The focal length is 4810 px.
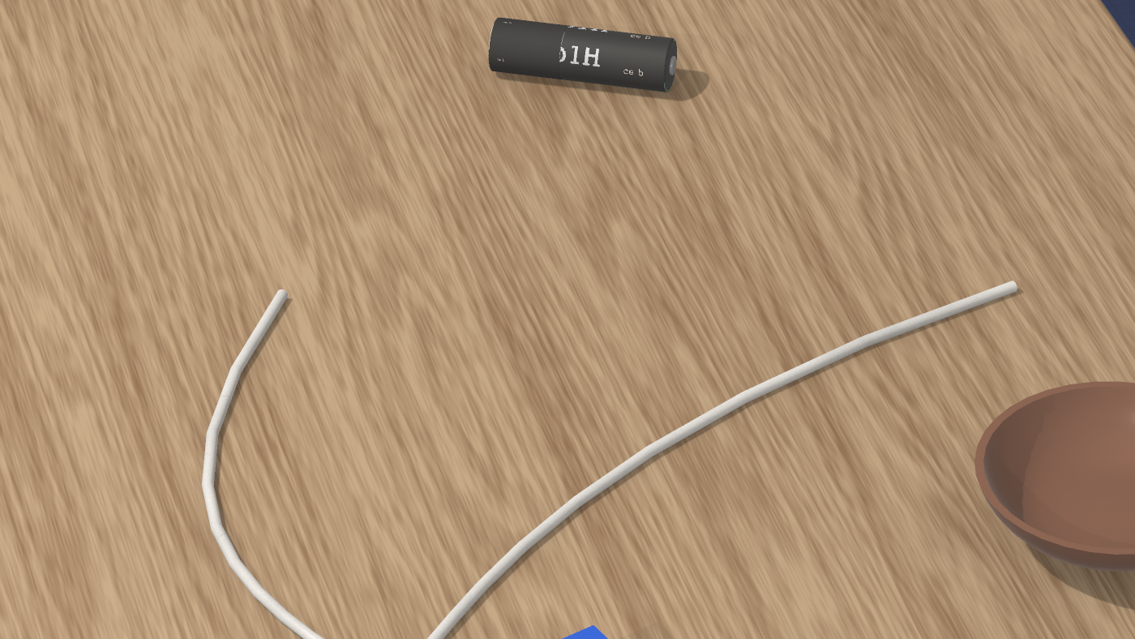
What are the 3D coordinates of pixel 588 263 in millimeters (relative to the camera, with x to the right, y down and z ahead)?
(8, -21, 1758)

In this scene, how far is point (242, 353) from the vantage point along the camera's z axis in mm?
1711

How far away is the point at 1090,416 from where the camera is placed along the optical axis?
64.98 inches

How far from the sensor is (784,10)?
1893 millimetres

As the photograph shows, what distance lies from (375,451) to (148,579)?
10.1 cm

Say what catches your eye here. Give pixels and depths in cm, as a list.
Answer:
- battery (583,54): 184.1 cm

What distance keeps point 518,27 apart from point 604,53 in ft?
0.118

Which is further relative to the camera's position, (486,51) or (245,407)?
(486,51)

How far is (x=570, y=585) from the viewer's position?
1.607 m

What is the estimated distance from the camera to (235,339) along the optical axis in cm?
172.5

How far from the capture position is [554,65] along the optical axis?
6.053ft

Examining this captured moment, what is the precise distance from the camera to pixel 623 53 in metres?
1.837

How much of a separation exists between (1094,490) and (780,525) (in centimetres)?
10.8

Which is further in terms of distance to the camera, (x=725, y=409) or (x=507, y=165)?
(x=507, y=165)

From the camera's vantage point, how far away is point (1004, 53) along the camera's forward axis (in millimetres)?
1864

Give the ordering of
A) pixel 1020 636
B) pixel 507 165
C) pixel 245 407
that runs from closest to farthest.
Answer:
pixel 1020 636 → pixel 245 407 → pixel 507 165

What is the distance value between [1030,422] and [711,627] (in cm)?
14.0

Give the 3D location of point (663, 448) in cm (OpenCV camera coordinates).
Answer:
(3.3, 4.5, 166.4)
